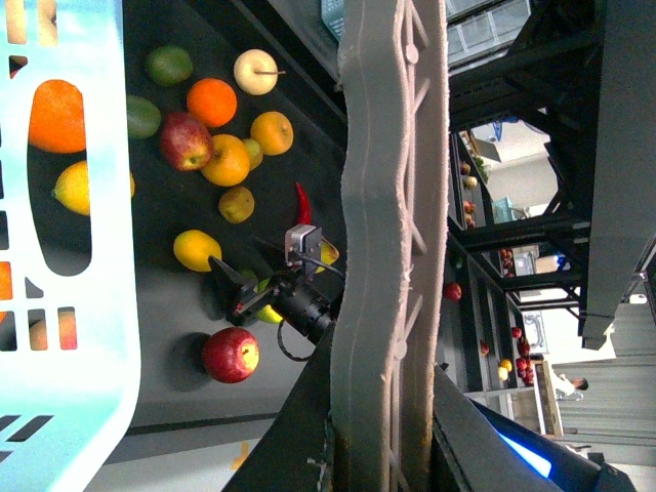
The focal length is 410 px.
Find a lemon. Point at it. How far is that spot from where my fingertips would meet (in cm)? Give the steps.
Where the fingertips would meet: pixel (363, 336), depth ≈ 10.2 cm
Lemon: pixel (197, 249), depth ≈ 57.9 cm
Ahead = object depth - fingertip depth = 57.9 - 10.2 = 47.7 cm
Right of the fingertips ≈ -19.4 cm
Down from the fingertips ≈ -2.3 cm
Distance = sqrt(ahead^2 + right^2 + down^2) = sqrt(47.7^2 + (-19.4)^2 + (-2.3)^2) = 51.5 cm
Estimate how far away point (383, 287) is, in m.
0.07
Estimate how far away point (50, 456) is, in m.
0.18
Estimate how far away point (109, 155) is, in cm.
21.3
